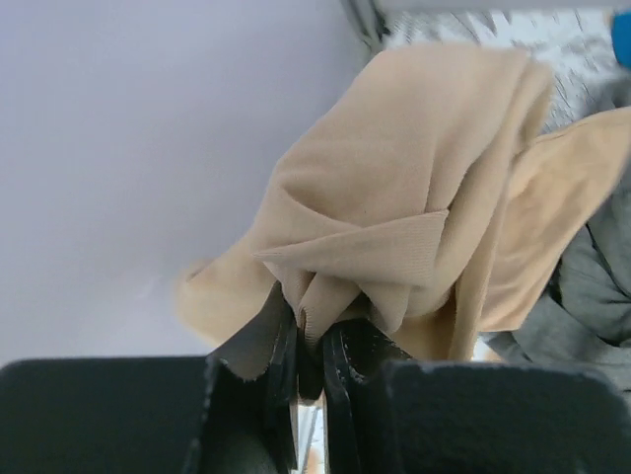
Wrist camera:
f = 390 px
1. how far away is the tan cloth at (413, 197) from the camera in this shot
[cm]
10.5cm.
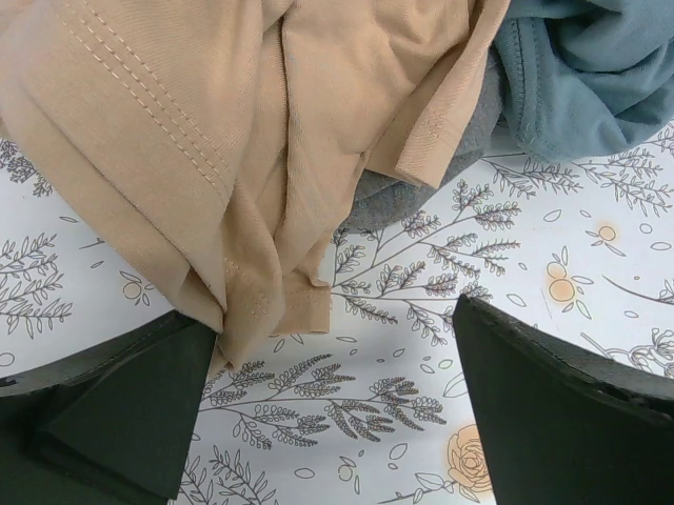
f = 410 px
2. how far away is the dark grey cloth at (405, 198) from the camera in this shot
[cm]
18.2cm.
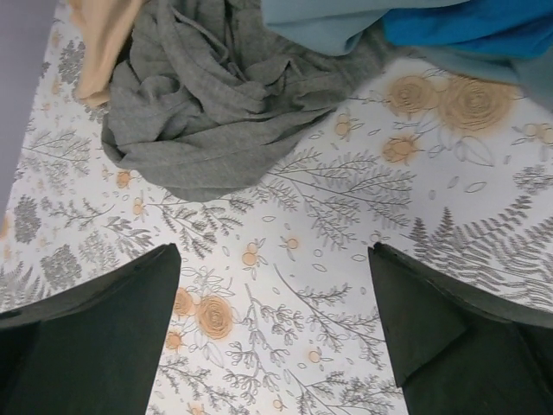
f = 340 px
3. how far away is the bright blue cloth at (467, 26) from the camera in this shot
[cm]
17.6cm.
